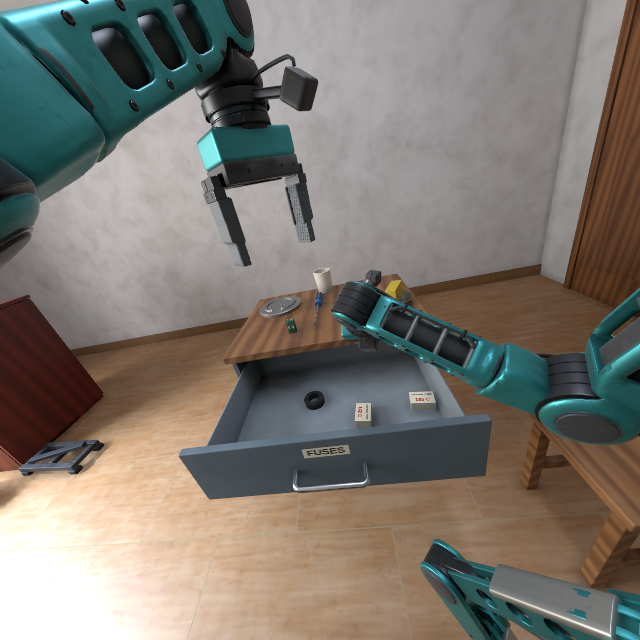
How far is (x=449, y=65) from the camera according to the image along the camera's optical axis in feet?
5.188

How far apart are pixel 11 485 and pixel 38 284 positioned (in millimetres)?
1872

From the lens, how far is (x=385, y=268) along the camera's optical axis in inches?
85.62

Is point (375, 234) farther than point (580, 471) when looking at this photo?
Yes

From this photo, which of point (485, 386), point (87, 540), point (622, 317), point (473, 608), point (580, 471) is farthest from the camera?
point (87, 540)

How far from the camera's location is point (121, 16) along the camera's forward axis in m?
0.155

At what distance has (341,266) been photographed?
2.181m

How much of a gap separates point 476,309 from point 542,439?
4.331 ft

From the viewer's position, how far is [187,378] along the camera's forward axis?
73.82 inches

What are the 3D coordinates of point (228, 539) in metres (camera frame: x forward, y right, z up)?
(0.893, -0.319, -0.766)

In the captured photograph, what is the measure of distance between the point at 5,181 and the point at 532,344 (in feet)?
6.131

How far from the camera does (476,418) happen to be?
1.460 feet

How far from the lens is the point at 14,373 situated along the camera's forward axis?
4.670ft

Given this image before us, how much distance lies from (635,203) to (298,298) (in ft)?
6.061

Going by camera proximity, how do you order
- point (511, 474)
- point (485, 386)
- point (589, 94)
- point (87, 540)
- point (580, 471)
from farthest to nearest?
point (589, 94) > point (87, 540) > point (511, 474) > point (580, 471) > point (485, 386)

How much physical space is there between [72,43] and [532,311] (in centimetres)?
219.7

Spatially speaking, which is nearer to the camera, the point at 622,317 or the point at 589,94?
the point at 622,317

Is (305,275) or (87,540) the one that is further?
(305,275)

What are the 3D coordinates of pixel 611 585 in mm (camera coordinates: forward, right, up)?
(627, 714, -651)

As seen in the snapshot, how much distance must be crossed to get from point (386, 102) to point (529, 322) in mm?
1686

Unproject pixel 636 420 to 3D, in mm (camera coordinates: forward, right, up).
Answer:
(253, 312, -99)

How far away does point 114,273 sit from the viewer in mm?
2289

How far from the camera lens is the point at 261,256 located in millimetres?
2169
